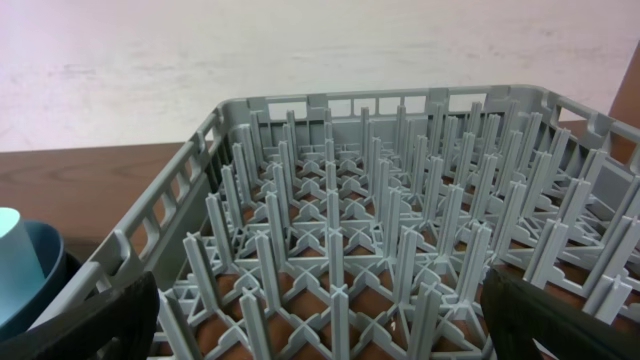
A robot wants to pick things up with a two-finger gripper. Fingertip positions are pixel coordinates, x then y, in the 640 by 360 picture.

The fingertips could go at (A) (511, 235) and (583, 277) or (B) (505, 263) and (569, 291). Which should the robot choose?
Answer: A

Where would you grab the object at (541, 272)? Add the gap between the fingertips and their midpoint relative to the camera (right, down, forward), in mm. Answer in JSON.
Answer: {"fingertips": [[521, 245], [571, 265]], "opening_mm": 33, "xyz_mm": [175, 58, 246]}

